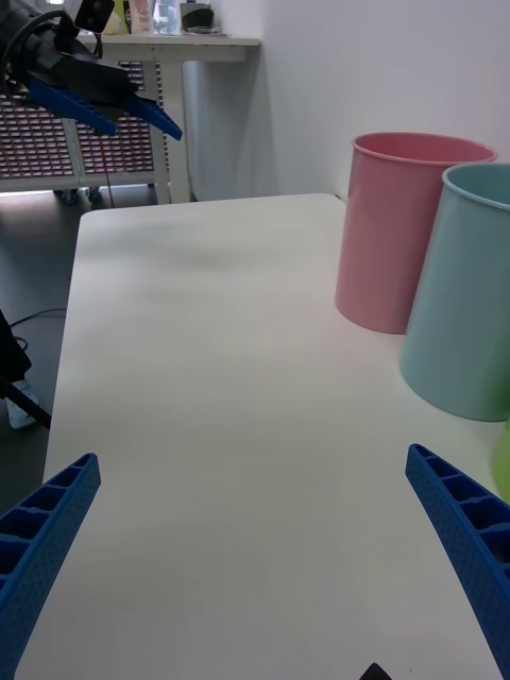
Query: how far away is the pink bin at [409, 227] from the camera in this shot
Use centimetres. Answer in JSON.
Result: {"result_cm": 47.4}
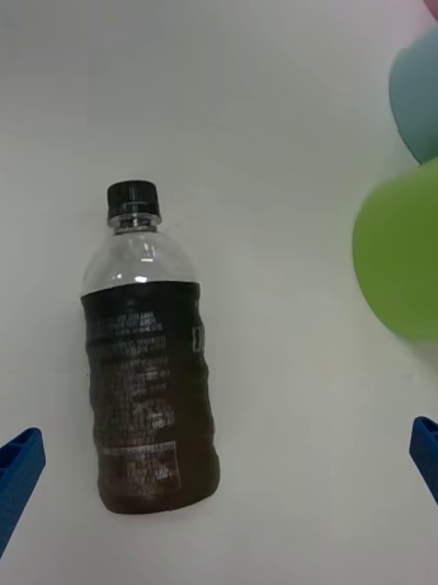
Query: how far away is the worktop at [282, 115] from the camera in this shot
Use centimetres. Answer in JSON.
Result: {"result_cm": 40.4}
